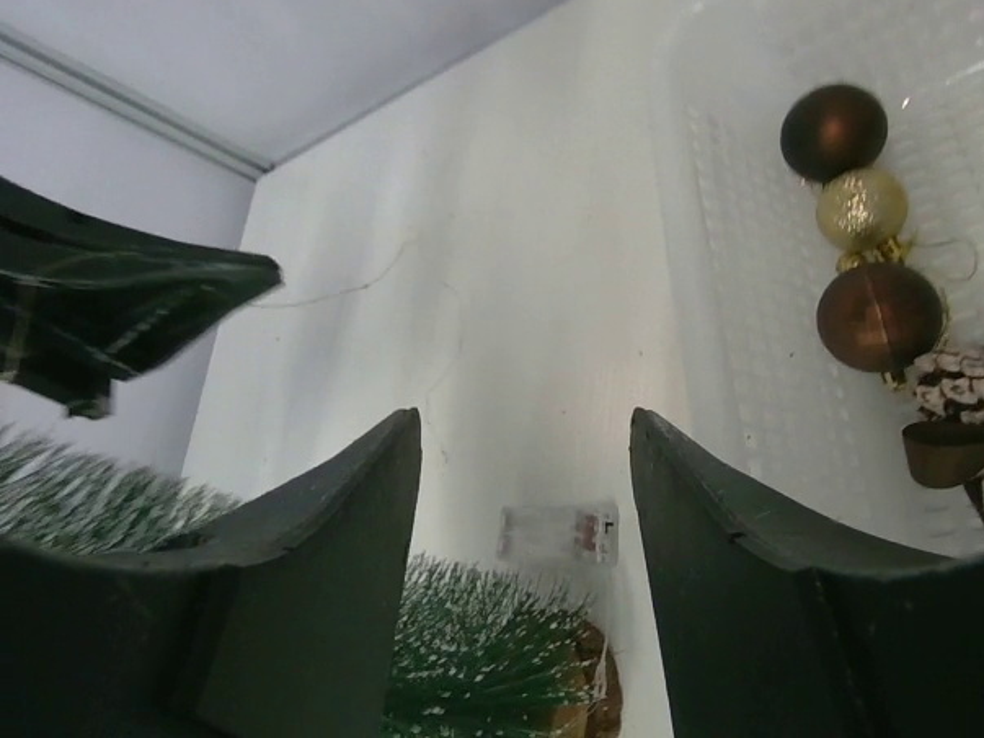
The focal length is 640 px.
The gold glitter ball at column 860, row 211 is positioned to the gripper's right.
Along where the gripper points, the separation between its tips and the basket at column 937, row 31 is 21.8 cm.
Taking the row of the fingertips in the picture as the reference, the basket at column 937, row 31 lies above it.
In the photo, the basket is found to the right of the gripper.
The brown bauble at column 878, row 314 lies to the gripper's right.
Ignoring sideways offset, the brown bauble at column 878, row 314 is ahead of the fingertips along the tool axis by 9.1 cm.
